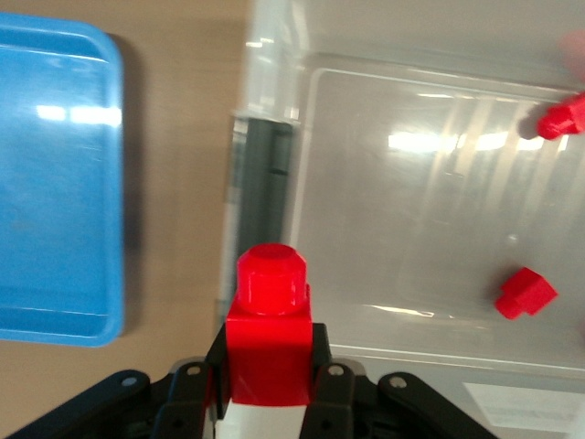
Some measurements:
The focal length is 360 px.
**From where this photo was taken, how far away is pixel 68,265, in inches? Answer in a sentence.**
I'd say 15.7 inches.

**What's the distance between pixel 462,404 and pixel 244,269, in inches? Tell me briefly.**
Close to 15.8 inches.

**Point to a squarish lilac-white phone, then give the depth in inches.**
I can't answer that: there isn't a squarish lilac-white phone in the photo.

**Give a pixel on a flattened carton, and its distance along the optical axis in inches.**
There isn't a flattened carton in this view.

